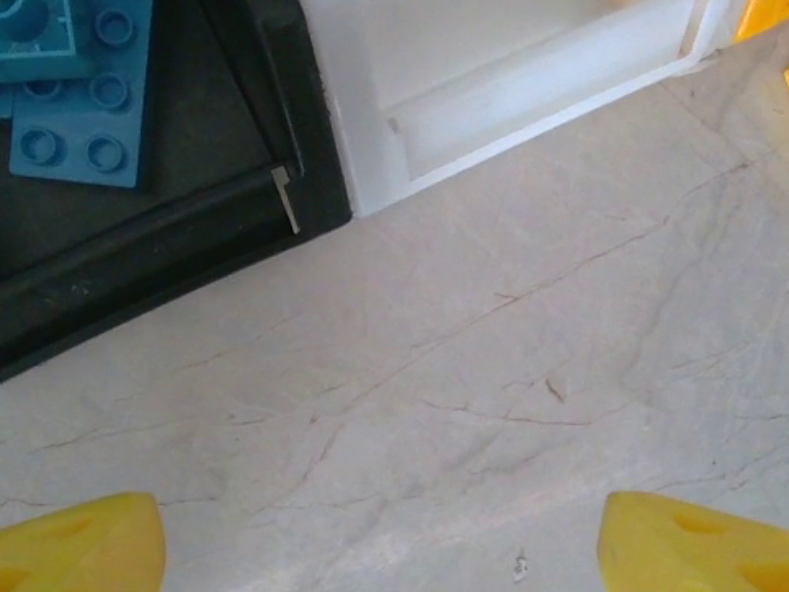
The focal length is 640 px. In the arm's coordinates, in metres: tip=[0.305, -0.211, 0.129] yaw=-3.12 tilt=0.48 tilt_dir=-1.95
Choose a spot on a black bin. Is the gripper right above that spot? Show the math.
Black bin: at (106, 282)
Where the gripper would land: (307, 391)
Gap right in the picture ≈ -0.051 m
Gap up in the picture ≈ 0.035 m
Picture right, in the arm's axes = (cos(yaw), sin(yaw)) = (cos(-3.12), sin(-3.12)) = (-1.000, -0.022)
Picture up, in the arm's axes = (-sin(yaw), cos(yaw)) = (0.022, -1.000)
Move = gap right * picture right + gap up * picture up = -0.051 * (-1.000, -0.022) + 0.035 * (0.022, -1.000) = (0.052, -0.034) m
Target = tip + move = (0.305, -0.211) + (0.052, -0.034) = (0.357, -0.245) m
Distance to move = sqrt(0.052^2 + (-0.034)^2) = 0.062 m
Lined up (within 0.02 m)? 0.062 >= 0.02, so no
